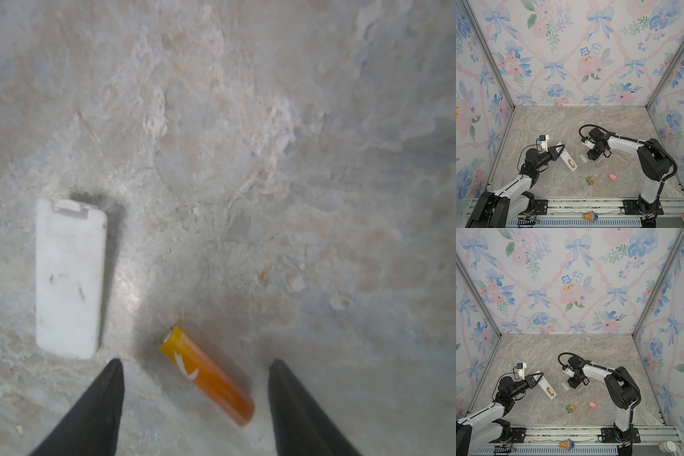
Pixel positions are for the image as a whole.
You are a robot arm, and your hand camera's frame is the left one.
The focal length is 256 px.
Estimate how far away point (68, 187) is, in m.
0.095
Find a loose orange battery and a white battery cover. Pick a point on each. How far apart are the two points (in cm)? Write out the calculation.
Loose orange battery: pixel (206, 375), depth ≈ 9.4 cm
White battery cover: pixel (69, 276), depth ≈ 9.4 cm
Difference across the image ≈ 6.1 cm
Depth difference = 9.4 - 9.4 = 0.0 cm
Distance = √(difference across the image² + depth difference²) = √(6.1² + 0.0²) = 6.1 cm
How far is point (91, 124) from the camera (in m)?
0.090
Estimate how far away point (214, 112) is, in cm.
8.5
